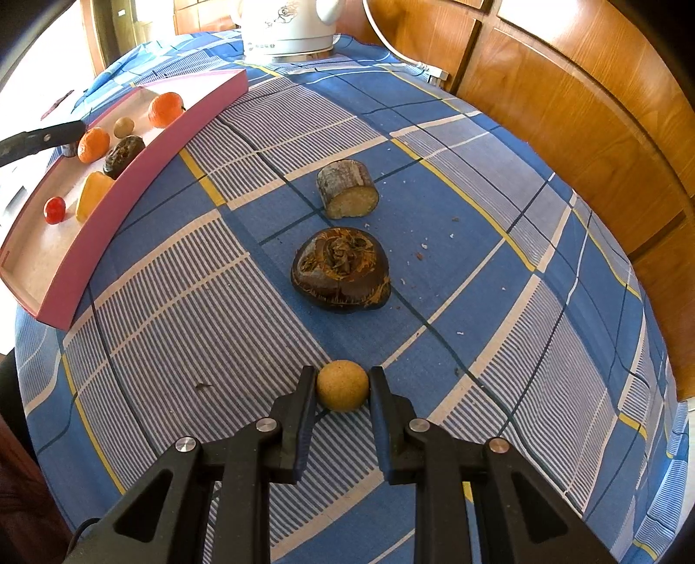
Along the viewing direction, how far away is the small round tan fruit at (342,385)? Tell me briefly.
10.4cm or so.

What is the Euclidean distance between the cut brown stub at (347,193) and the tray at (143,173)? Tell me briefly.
Looks like 15.2cm.

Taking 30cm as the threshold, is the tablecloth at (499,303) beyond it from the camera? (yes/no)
no

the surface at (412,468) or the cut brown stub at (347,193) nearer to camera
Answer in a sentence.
It looks like the surface at (412,468) is nearer.

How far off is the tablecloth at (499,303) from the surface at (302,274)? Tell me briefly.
Roughly 12.6cm in a straight line.

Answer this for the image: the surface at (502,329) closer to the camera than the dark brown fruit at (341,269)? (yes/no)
no

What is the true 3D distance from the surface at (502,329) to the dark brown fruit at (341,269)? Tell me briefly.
~10.9cm

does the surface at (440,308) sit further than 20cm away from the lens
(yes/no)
no

